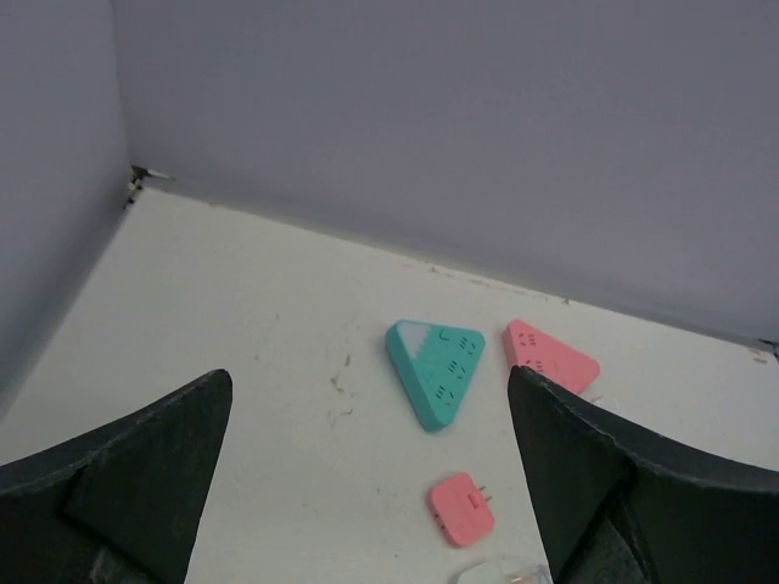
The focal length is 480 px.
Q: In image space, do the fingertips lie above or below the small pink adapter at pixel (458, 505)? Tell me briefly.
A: The fingertips appear above the small pink adapter at pixel (458, 505) in the image.
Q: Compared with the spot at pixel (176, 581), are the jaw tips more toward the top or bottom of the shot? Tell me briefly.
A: The jaw tips are nearer the top of the shot than the spot at pixel (176, 581).
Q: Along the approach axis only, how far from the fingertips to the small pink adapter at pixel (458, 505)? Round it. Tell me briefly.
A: 8 centimeters ahead.
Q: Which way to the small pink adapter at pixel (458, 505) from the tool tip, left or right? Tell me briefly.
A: Right!
